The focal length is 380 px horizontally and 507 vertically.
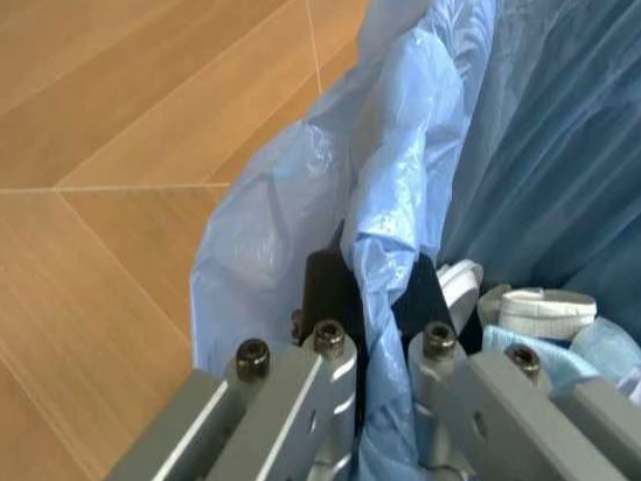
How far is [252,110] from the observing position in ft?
2.12

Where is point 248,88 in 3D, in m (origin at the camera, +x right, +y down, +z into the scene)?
(-0.125, -0.199, 0.669)

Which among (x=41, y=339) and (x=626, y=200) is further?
(x=41, y=339)

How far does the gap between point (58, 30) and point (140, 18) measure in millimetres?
131

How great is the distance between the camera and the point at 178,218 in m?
0.54

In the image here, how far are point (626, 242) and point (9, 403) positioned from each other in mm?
566

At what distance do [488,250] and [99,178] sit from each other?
536 mm

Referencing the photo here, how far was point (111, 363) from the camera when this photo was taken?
0.45m

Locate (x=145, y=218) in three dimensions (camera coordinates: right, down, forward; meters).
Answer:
(-0.242, -0.022, 0.536)

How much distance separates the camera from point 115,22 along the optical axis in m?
0.69

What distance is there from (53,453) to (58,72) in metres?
0.45

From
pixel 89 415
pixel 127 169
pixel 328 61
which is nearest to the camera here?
pixel 89 415

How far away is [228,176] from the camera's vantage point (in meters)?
0.58

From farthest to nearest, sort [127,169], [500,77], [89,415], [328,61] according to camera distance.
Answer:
[328,61], [127,169], [89,415], [500,77]

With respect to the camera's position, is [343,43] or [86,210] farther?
[343,43]

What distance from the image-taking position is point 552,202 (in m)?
0.20

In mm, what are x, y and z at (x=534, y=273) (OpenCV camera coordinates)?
(127, 15, 222)

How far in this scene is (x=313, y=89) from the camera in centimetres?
68.8

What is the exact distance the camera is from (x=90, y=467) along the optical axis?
406mm

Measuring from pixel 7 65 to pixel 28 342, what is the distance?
37.4 cm

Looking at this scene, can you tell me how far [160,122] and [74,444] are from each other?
362mm

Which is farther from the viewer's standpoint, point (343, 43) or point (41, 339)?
point (343, 43)

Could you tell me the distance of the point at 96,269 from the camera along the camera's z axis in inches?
19.58
